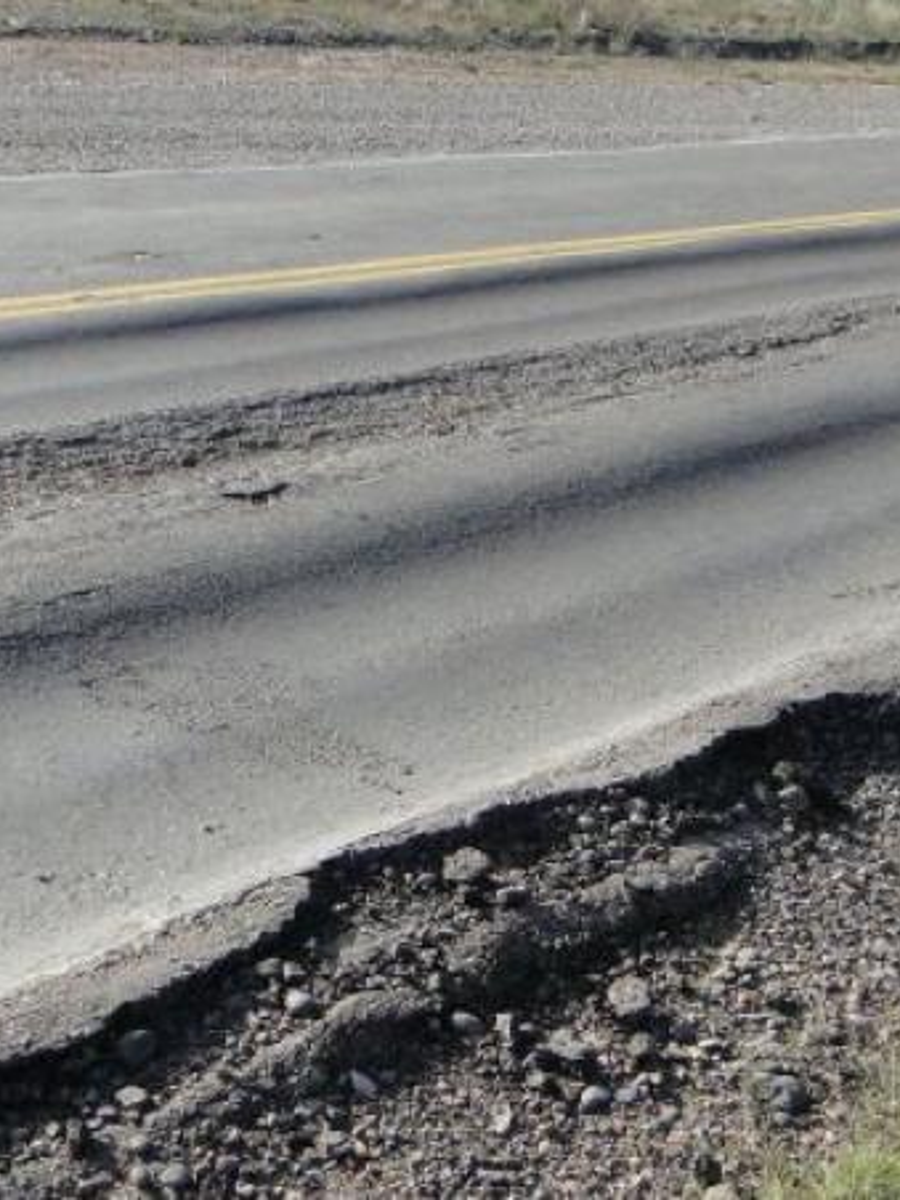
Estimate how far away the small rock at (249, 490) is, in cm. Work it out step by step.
Opposite edges: (217, 491), (285, 491)
Physical size ≈ 24.3 cm
Size in the image = 285 - 217 = 68 px
Focal length ≈ 1740 px
Depth = focal length × physical size / size in the image = 1740 × 24.3 / 68 = 621.8 cm
